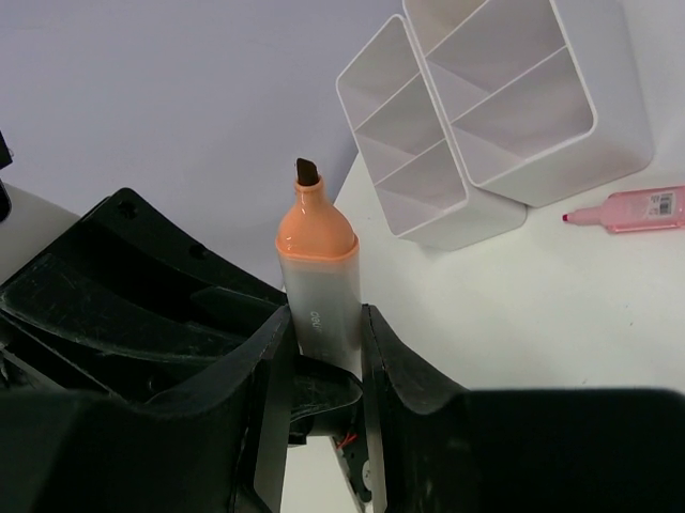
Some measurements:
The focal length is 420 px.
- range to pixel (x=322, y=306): 12.9 centimetres
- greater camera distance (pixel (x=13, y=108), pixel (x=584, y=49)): Pixel (x=13, y=108)
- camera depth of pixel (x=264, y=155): 59.1 centimetres
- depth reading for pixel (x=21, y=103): 46.3 centimetres
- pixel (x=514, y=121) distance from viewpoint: 30.3 centimetres
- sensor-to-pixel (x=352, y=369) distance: 15.3 centimetres
